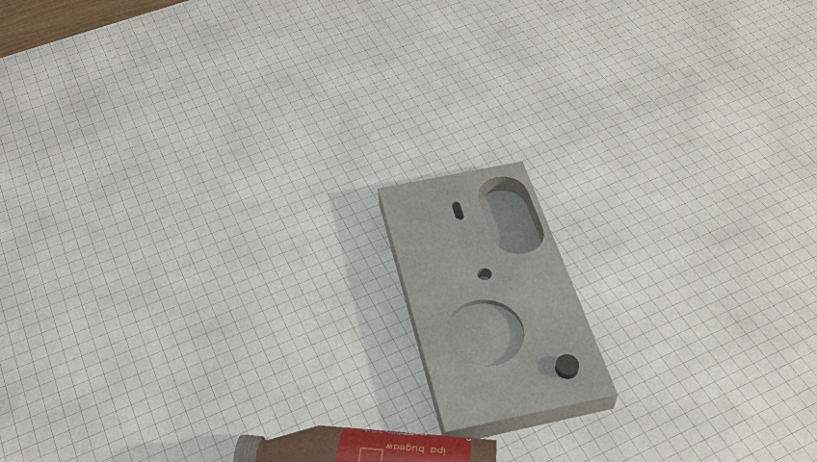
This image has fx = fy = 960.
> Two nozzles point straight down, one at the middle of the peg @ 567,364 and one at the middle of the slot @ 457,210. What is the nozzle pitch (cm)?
15.0
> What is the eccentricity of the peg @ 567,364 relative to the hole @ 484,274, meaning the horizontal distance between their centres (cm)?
9.1
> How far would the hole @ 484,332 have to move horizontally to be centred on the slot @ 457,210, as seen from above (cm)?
10.7
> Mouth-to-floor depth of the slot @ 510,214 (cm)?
1.6
